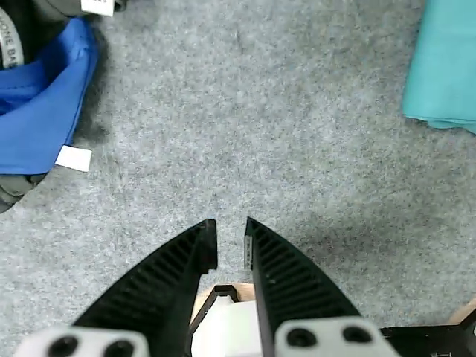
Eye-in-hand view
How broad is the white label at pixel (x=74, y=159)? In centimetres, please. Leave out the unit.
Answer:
1.8
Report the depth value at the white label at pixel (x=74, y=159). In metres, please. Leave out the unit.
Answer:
0.200
